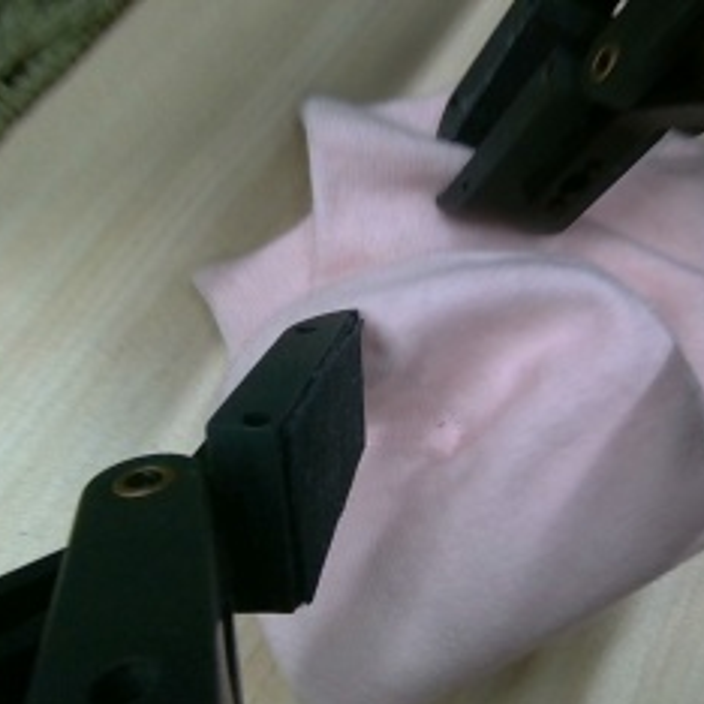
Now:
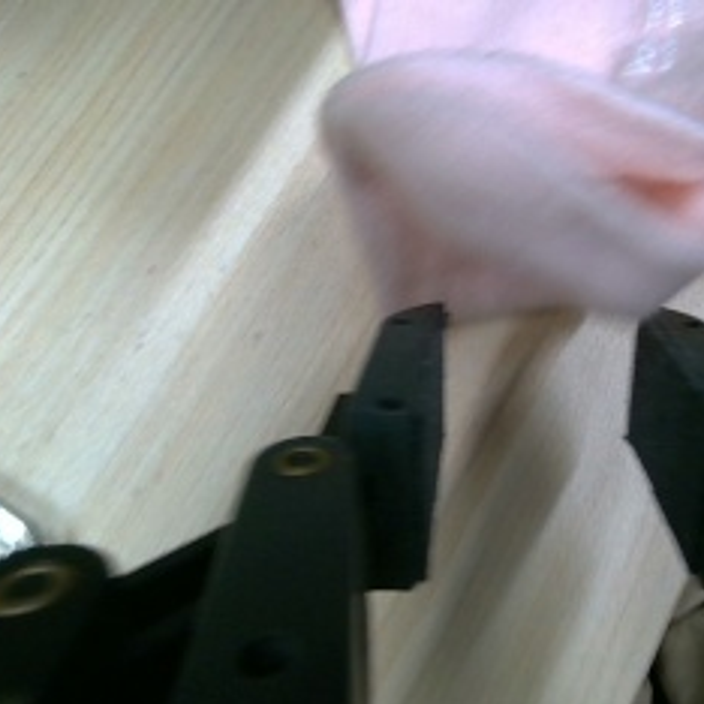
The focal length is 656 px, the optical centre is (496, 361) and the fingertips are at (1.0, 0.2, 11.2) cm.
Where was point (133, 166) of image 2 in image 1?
[86, 370]
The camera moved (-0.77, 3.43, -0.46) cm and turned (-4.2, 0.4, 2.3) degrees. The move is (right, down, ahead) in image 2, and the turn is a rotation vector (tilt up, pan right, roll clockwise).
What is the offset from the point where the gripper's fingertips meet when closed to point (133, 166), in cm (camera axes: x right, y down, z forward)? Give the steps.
Match in image 1: (86, 370)
Lens distortion: small
Without the rotation = (86, 370) rotated by (4.2, -0.4, -2.3) degrees = (79, 338)
Shift in y = 338 - 166 = 172 px
Pixels from centre = 338 - 361 = -23 px
Depth = (focal length * move down - pixels from centre * move ahead) / shift = (656 * 3.43 - (-23) * (-0.46)) / 172 = (2250.08 - 10.58) / 172 = 2239.5 / 172 = 13.0 cm
Right of the camera = (x - centre x) * depth / focal length = (133 - 496) * 13.0 / 656 = -7.2 cm
Down from the camera = (y - centre y) * depth / focal length = (166 - 361) * 13.0 / 656 = -3.9 cm
From the fingertips = (right, down, depth) - fingertips = (-7.2, -3.9, 13.0) - (1.0, 0.2, 11.2) = (-8.2, -4.1, 1.8) cm
If I closed now, would that point be between the fingertips? no
